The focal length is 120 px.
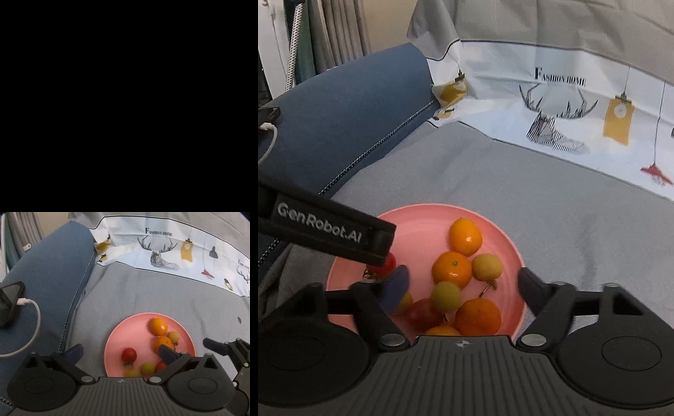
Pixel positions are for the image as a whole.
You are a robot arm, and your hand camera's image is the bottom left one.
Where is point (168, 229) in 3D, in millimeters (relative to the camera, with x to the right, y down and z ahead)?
(196, -371, 359)

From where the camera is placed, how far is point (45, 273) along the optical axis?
0.176 meters

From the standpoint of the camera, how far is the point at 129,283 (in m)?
0.339

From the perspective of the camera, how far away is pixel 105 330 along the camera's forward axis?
25.6 centimetres

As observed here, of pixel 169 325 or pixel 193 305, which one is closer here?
pixel 169 325

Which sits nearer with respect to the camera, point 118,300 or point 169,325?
point 169,325

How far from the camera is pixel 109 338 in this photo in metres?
0.229

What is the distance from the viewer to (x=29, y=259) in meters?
0.177

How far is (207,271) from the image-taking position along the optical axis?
399 mm

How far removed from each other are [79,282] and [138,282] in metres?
0.175

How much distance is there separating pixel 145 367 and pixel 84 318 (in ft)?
0.556

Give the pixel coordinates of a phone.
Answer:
(9,301)

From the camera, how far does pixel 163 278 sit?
0.361 metres

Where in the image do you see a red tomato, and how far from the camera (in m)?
(128,355), 0.210 m

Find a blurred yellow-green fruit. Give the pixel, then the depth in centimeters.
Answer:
[132, 373], 20.4 centimeters

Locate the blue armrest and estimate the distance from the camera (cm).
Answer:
(51, 274), 18.7 cm

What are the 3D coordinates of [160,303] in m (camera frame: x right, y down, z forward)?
(0.108, -0.038, 0.309)

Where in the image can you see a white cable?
(39, 322)

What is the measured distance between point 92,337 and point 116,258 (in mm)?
314

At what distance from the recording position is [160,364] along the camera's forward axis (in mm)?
203

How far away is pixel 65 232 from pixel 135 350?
404 millimetres

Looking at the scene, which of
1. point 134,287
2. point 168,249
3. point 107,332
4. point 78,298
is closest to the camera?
point 107,332

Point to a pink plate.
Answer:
(134, 331)
